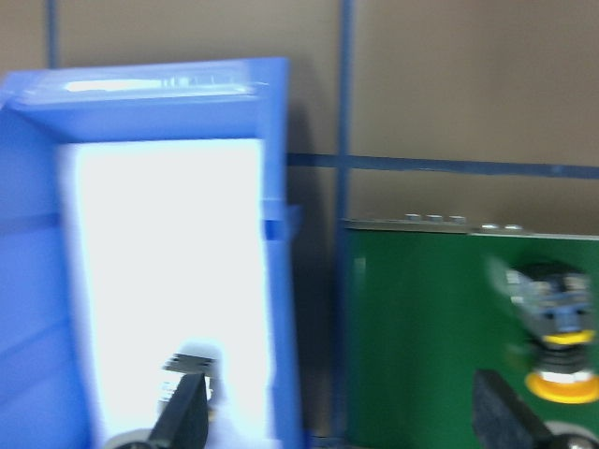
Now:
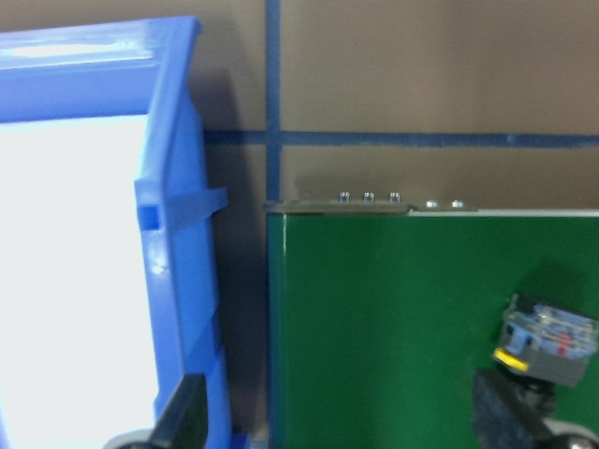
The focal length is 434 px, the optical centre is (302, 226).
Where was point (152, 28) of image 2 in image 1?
[252, 67]
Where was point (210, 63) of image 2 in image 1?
[289, 95]
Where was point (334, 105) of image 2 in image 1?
[398, 134]
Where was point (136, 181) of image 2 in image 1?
[261, 199]
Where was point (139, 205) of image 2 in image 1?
[264, 219]
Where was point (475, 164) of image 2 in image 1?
[525, 190]
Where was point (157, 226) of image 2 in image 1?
[274, 238]
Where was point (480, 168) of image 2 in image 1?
[529, 195]
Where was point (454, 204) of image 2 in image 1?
[508, 227]
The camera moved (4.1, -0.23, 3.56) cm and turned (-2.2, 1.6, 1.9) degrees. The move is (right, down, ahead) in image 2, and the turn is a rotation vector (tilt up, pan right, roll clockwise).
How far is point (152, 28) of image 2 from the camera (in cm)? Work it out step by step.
Same point in image 1: (252, 67)
Lens distortion: small
Corrected for the turn = (252, 67) rotated by (2.2, -1.6, -1.9) degrees = (233, 49)
Shift in x = 233 - 152 = 81 px
Pixels from centre = 233 - 302 = -69 px
Depth = (focal length * move right - pixels from centre * move ahead) / shift = (434 * 4.1 - (-69) * 3.56) / 81 = (1779.4 - (-245.64)) / 81 = 2025.04 / 81 = 25.0 cm
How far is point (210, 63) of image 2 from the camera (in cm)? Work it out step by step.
Same point in image 1: (289, 95)
Lens distortion: small
Corrected for the turn = (289, 95) rotated by (2.2, -1.6, -1.9) degrees = (272, 77)
Shift in x = 272 - 210 = 62 px
Pixels from centre = 272 - 302 = -30 px
Depth = (focal length * move right - pixels from centre * move ahead) / shift = (434 * 4.1 - (-30) * 3.56) / 62 = (1779.4 - (-106.8)) / 62 = 1886.2 / 62 = 30.4 cm
